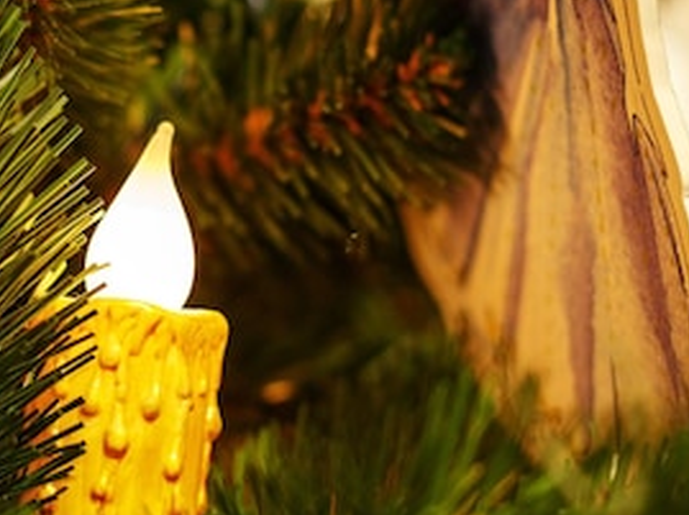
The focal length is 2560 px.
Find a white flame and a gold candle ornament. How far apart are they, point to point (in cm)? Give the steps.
White flame: pixel (144, 234), depth ≈ 48.1 cm
Gold candle ornament: pixel (139, 395), depth ≈ 45.5 cm
Gap in the image plane ≈ 2.9 cm
Depth gap = 48.1 - 45.5 = 2.6 cm
Total distance = sqrt(gap in the image plane^2 + depth gap^2) = sqrt(2.9^2 + 2.6^2) = 3.9 cm
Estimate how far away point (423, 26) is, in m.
0.581
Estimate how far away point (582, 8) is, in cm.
50.9
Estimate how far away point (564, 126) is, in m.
0.524
